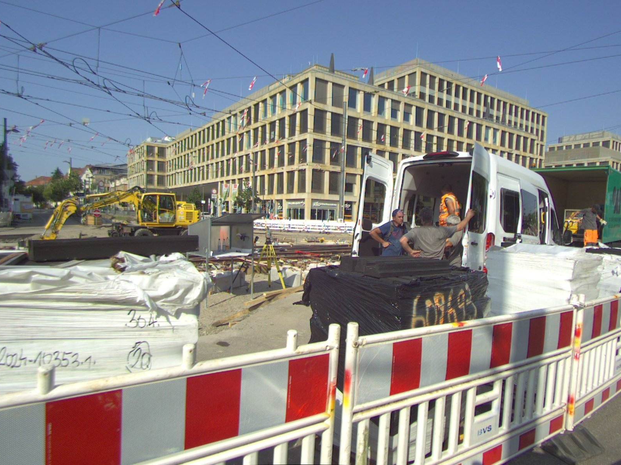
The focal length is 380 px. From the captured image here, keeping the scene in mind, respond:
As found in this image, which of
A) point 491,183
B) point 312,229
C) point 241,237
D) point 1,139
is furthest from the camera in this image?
point 1,139

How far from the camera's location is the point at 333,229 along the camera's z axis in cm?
3379

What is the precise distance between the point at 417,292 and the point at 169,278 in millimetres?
1304

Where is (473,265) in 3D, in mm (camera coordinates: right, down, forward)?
(2421, 469, 5732)

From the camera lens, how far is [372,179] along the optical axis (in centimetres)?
710

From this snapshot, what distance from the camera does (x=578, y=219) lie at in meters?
13.0

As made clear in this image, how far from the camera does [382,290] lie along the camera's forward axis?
218cm

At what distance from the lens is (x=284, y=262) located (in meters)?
12.4

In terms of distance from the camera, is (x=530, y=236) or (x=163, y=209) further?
(x=163, y=209)

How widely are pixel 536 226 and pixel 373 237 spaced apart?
442 cm

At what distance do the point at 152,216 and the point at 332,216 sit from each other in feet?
78.2

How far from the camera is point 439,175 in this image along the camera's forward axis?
830 cm

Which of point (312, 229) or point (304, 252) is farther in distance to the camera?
point (312, 229)

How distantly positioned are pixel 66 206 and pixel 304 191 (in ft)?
103

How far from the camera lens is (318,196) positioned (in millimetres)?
50727

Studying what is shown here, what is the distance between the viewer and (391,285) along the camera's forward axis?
7.54 feet

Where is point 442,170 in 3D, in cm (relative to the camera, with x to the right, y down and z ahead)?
(280, -128, 821)

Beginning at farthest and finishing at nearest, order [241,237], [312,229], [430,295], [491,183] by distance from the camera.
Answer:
[312,229], [241,237], [491,183], [430,295]

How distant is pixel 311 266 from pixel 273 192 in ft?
142

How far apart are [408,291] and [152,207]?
72.3ft

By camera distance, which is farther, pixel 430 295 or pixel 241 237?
pixel 241 237

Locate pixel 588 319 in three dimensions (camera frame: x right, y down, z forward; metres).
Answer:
(2.17, 0.66, 3.03)

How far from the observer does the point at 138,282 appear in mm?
1613
